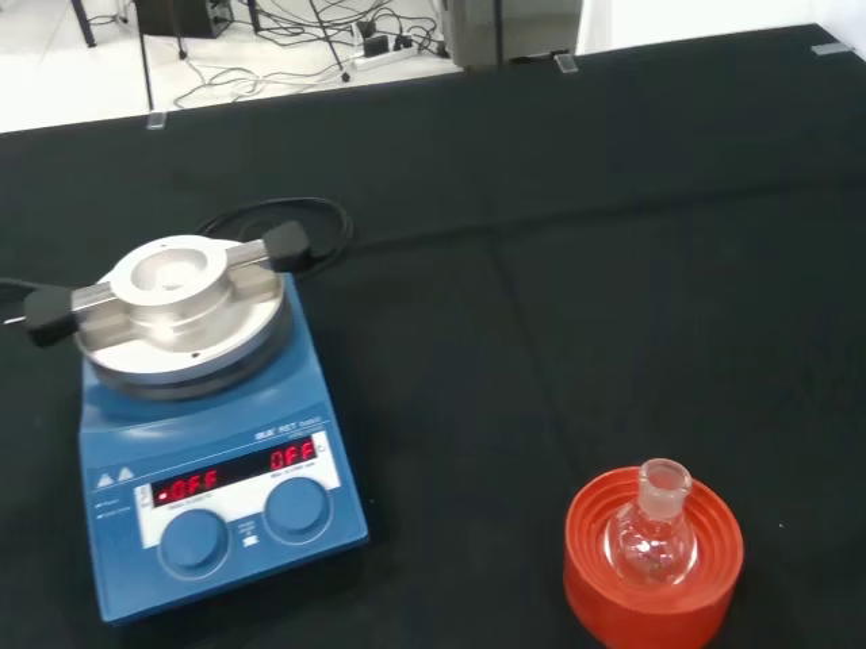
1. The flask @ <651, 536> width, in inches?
1.7 in
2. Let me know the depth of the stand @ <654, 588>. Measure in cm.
45.2 cm
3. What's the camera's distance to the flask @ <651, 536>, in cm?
44.8 cm
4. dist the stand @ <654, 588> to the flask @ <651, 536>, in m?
0.030 m
